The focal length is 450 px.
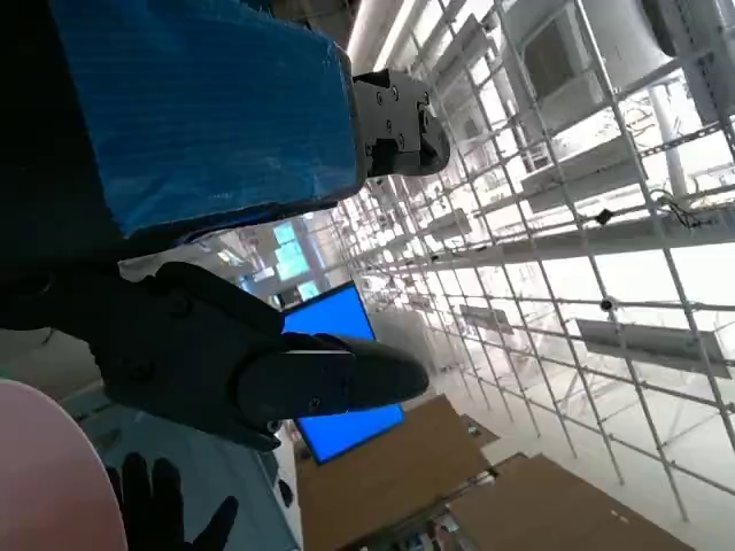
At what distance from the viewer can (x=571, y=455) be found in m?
3.974

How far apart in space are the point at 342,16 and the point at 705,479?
5.062 metres

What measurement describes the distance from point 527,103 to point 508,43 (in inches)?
17.69

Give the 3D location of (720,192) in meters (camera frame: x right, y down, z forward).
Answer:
(1.784, -0.434, 2.243)

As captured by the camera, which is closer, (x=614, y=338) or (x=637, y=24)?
(x=637, y=24)

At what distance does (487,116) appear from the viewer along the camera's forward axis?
369.9 centimetres

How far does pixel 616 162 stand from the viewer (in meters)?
2.761

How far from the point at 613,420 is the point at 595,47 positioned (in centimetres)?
283.3

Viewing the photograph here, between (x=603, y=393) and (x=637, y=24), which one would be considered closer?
(x=637, y=24)

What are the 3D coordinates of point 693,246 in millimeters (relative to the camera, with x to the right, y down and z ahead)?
(1774, -175, 2419)

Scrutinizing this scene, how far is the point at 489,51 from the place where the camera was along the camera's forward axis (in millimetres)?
3418

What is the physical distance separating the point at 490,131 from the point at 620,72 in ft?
4.146

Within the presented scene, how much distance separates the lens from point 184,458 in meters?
1.093

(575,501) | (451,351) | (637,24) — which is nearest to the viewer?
(637,24)

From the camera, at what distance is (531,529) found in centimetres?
309.3

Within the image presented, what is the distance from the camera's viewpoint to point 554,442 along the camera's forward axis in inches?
166.85

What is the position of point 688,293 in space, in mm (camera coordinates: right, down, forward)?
(1962, 90, 2714)

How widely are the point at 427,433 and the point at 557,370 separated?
136.1cm

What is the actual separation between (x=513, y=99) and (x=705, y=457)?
9.203ft

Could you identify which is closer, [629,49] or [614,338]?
[629,49]

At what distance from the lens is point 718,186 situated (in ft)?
7.512

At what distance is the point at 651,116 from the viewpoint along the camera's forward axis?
97.89 inches

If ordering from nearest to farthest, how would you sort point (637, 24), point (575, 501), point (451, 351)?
point (637, 24)
point (575, 501)
point (451, 351)
